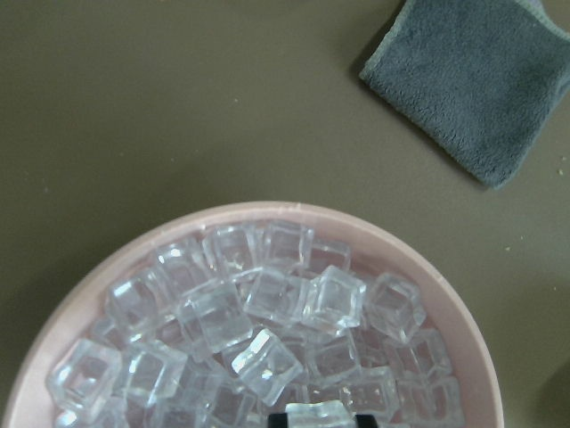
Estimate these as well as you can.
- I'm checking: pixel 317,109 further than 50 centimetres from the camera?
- no
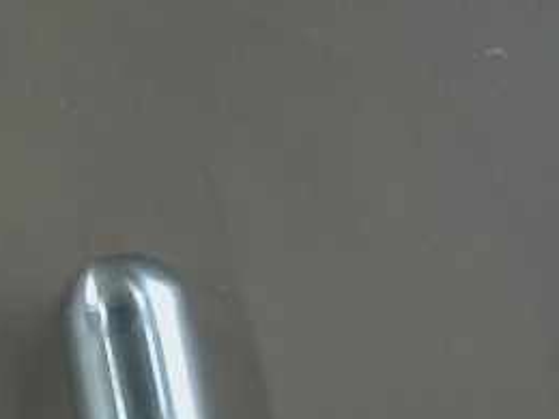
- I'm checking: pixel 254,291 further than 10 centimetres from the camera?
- yes
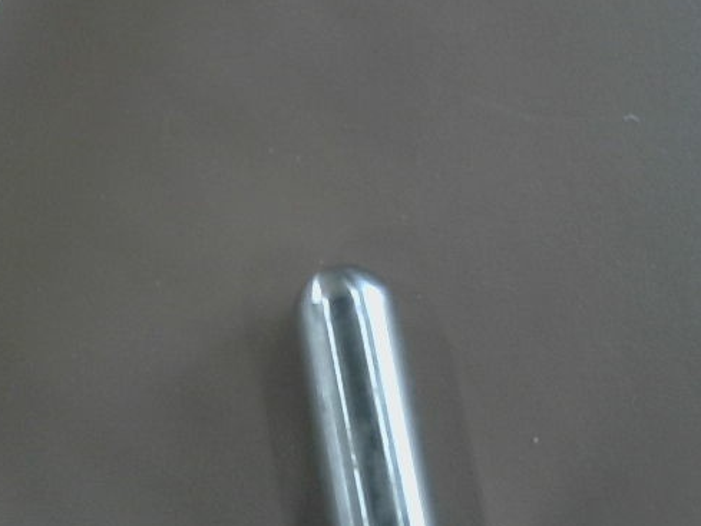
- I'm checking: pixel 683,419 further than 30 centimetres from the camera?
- no
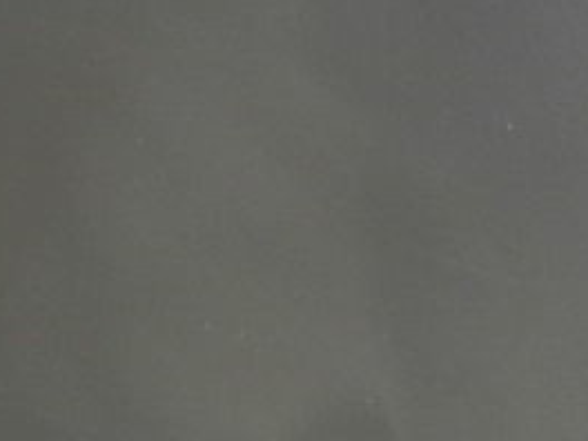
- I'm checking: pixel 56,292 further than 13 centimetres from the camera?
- yes
